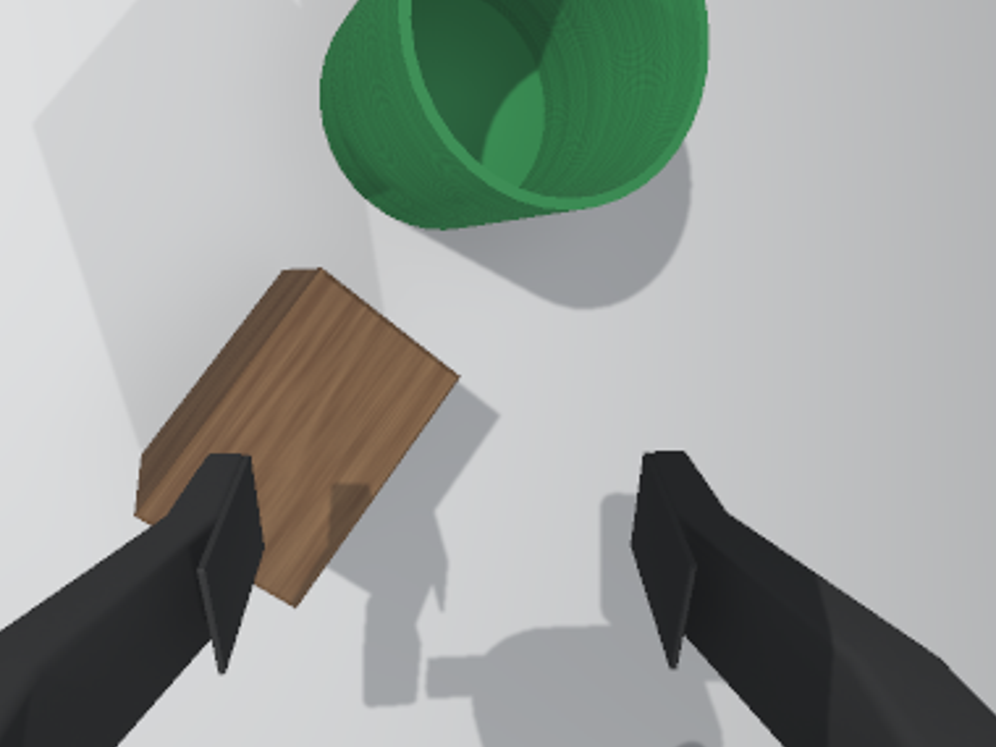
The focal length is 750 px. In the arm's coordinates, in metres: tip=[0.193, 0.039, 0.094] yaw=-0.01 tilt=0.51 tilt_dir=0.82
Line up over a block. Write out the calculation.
Block: pixel (302, 420)
Going straight down, the gripper lands at: (357, 429)
Offset right in the picture ≈ -0.014 m
Offset up in the picture ≈ 0.003 m
Picture right, in the arm's axes = (cos(yaw), sin(yaw)) = (cos(-0.01), sin(-0.01)) = (1.000, -0.010)
Picture up, in the arm's axes = (-sin(yaw), cos(yaw)) = (0.010, 1.000)
Move = offset right × picture right + offset up × picture up = -0.014 × (1.000, -0.010) + 0.003 × (0.010, 1.000) = (-0.014, 0.003) m
Goal = tip + move = (0.193, 0.039) + (-0.014, 0.003) = (0.179, 0.042) m
Distance to move = √((-0.014)² + 0.003²) = 0.014 m
Lined up to begin with (within 0.02 m)? 0.014 < 0.02, so yes
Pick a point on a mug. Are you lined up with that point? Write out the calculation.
Mug: pixel (509, 30)
Going straight down, the gripper lands at: (357, 429)
Offset right in the picture ≈ 0.077 m
Offset up in the picture ≈ 0.131 m
Picture right, in the arm's axes = (cos(yaw), sin(yaw)) = (cos(-0.01), sin(-0.01)) = (1.000, -0.010)
Picture up, in the arm's axes = (-sin(yaw), cos(yaw)) = (0.010, 1.000)
Move = offset right × picture right + offset up × picture up = 0.077 × (1.000, -0.010) + 0.131 × (0.010, 1.000) = (0.078, 0.130) m
Goal = tip + move = (0.193, 0.039) + (0.078, 0.130) = (0.271, 0.169) m
Distance to move = √(0.078² + 0.130²) = 0.152 m
Lined up (within 0.02 m)? 0.152 ≥ 0.02, so no
